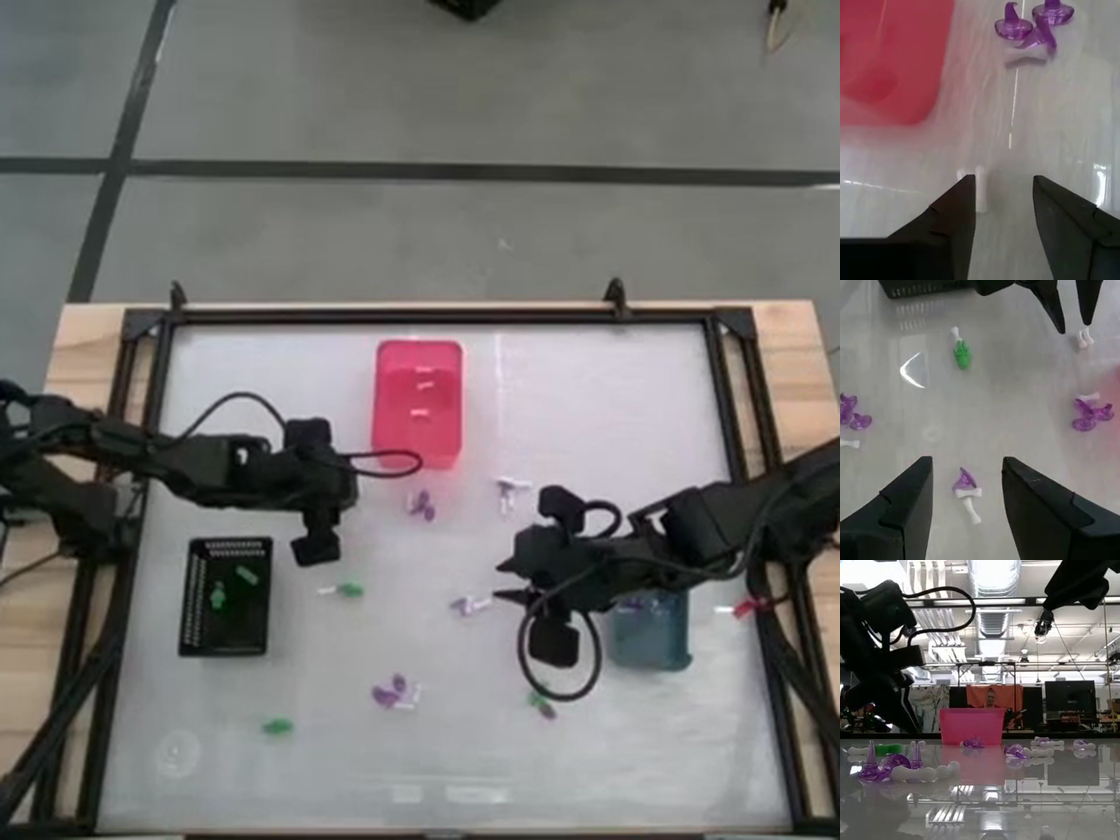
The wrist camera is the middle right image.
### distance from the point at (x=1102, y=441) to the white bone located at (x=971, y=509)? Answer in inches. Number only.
5.9

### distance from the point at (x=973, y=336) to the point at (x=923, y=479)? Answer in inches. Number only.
11.9

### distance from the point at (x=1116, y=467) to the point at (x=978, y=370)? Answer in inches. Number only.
6.9

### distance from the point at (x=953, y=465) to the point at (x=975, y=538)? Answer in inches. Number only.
2.8

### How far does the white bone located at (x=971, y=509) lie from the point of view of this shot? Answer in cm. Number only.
26.4

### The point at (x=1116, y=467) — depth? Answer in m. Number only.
0.295

